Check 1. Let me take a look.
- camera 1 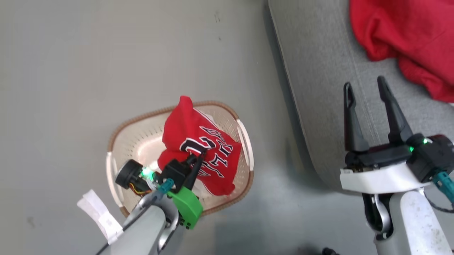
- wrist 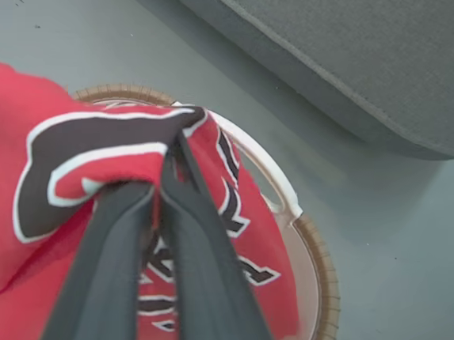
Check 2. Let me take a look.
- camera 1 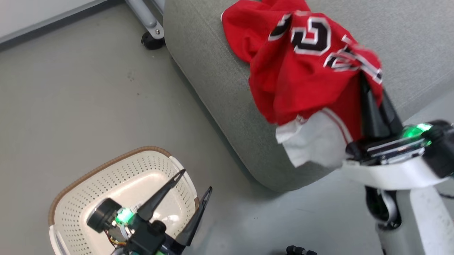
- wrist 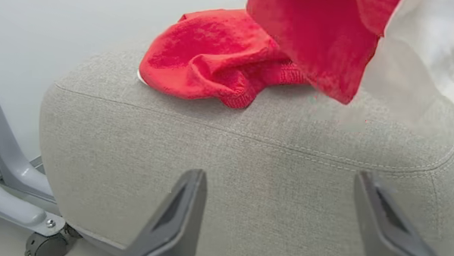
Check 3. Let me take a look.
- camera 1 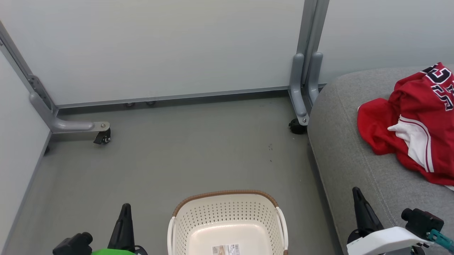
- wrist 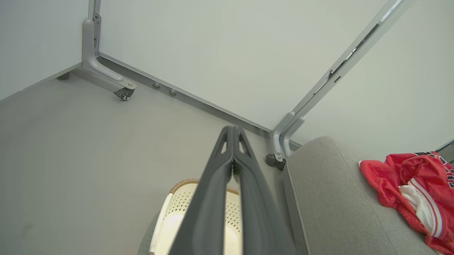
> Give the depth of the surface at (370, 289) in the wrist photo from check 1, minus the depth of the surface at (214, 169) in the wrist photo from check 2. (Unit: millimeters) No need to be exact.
72 mm
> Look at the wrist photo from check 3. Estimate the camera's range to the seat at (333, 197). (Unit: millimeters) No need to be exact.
502 mm
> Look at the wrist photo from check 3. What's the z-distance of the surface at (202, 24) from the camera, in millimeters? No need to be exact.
670 mm
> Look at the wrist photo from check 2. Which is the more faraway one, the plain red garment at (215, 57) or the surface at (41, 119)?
the surface at (41, 119)
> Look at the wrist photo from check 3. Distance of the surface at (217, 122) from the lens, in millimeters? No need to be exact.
924 mm
